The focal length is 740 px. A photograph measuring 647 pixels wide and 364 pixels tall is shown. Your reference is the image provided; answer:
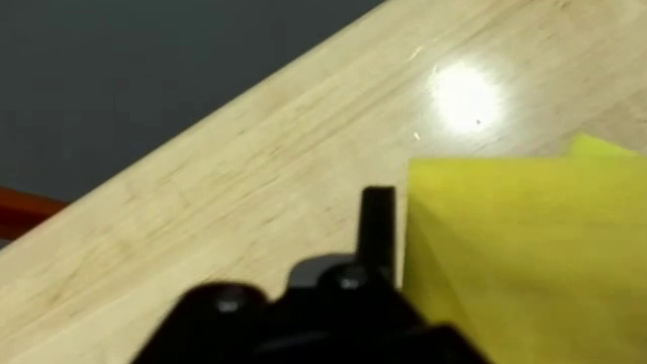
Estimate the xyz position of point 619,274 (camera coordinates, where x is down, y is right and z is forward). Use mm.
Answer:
(18, 56, 137)

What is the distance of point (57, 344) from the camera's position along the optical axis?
0.37 meters

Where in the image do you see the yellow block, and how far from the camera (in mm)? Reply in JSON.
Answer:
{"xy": [536, 282], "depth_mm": 144}

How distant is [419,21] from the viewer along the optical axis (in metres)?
0.33

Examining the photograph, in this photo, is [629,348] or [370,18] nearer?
[629,348]

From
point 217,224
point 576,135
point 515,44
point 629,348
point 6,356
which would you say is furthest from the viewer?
point 6,356

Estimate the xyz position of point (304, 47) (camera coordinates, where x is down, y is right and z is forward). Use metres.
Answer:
(-0.305, -0.040, 1.672)

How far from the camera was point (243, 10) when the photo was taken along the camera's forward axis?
1790mm

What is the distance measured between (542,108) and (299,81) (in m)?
0.12

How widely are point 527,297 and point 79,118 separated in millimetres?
1919

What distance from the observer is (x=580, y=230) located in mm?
142

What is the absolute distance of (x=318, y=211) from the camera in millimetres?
323

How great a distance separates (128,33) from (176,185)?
168.7 centimetres

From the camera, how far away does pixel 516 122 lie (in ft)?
0.96

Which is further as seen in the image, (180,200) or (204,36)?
(204,36)

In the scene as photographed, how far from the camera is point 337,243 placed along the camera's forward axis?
1.032ft

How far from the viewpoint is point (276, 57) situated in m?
1.70

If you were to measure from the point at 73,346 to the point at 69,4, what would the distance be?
1.91 meters
